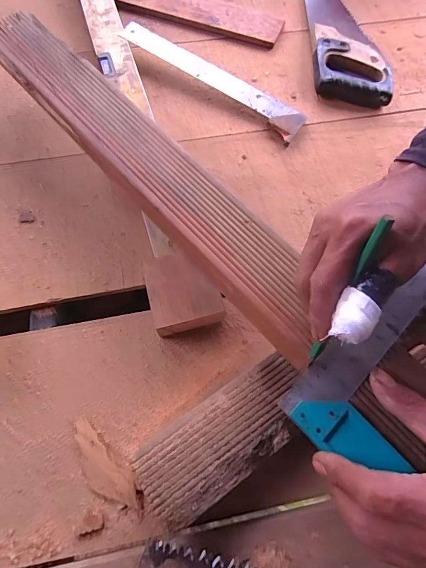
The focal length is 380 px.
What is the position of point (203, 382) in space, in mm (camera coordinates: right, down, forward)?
(-8, 93, 404)

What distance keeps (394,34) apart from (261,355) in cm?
56.9

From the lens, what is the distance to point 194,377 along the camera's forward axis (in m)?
0.41

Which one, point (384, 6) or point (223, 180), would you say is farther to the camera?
point (384, 6)

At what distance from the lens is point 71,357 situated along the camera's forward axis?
1.342ft

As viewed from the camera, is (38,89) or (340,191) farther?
(340,191)

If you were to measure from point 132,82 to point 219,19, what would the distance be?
0.20 metres

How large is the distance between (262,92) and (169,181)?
25.3cm

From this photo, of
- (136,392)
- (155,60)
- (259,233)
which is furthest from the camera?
(155,60)

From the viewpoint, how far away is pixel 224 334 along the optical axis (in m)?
0.42

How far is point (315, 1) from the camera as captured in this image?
1.980ft

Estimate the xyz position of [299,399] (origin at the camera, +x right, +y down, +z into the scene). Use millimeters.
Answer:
(68, 86, 313)

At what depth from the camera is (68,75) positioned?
41.6 cm

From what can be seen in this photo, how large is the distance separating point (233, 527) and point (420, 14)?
791 mm

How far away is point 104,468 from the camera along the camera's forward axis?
14.94 inches

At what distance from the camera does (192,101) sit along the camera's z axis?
0.52 metres

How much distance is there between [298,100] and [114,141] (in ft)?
0.96

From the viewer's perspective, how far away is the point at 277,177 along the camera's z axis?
481 mm

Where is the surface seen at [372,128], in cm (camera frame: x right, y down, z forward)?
(22.9, -22.5, 50.8)

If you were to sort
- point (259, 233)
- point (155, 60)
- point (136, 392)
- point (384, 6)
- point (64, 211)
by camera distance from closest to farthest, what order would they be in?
point (259, 233) < point (136, 392) < point (64, 211) < point (155, 60) < point (384, 6)

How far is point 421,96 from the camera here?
1.723ft

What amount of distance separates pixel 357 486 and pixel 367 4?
0.73 meters

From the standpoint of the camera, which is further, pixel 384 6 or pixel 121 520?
pixel 384 6
